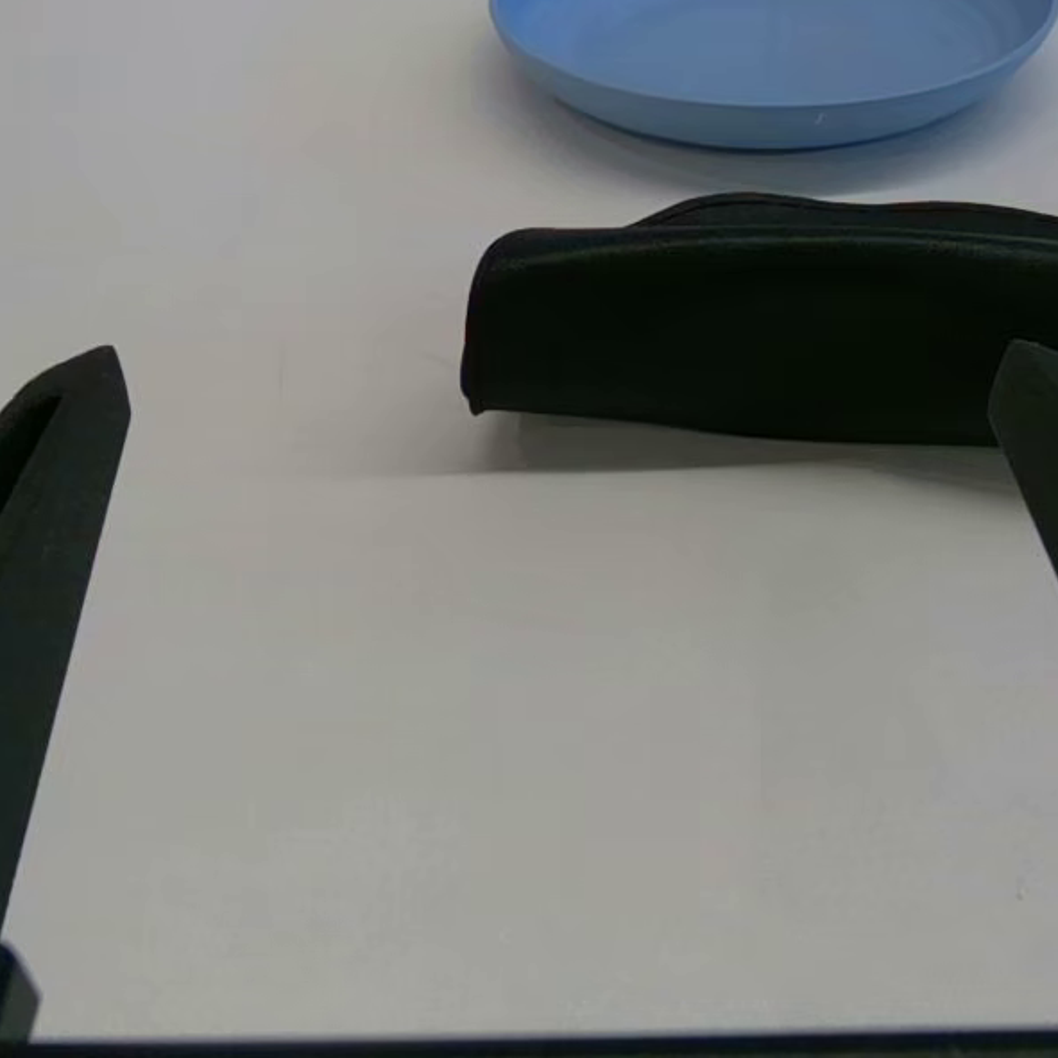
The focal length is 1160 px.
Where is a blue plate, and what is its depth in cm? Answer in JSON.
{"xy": [776, 20], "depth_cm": 44.6}
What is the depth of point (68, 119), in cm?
44.6
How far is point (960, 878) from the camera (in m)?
0.198
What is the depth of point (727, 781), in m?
0.215
